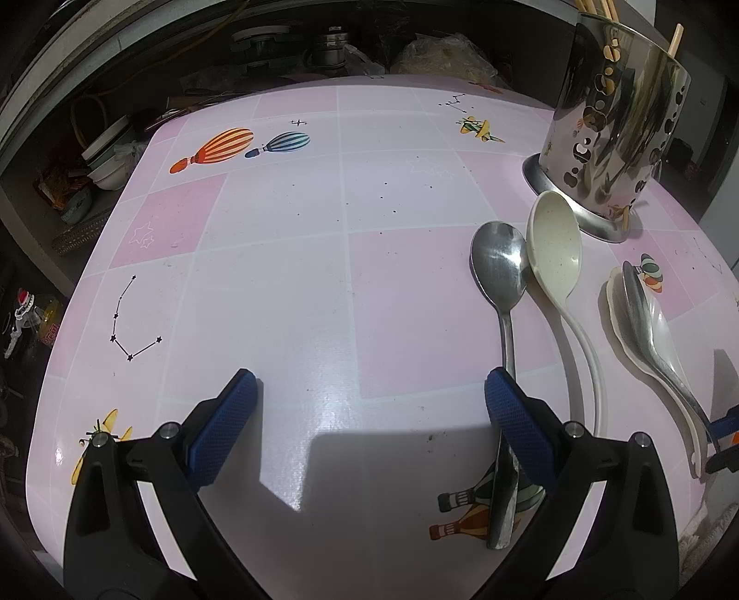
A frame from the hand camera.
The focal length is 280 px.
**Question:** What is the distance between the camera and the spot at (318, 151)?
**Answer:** ~22.2 centimeters

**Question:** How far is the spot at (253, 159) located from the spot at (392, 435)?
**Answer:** ~24.1 centimeters

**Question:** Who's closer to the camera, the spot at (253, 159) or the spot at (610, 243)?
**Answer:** the spot at (610, 243)

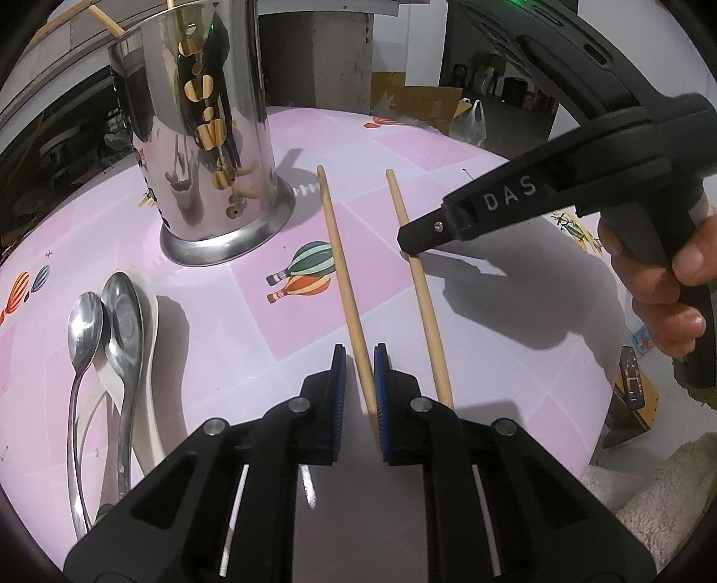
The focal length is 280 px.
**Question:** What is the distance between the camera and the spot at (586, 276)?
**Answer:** ~16.2 centimeters

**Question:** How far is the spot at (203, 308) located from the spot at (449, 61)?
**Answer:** ~480.4 centimeters

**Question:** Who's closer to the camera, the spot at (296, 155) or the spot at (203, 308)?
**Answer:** the spot at (203, 308)

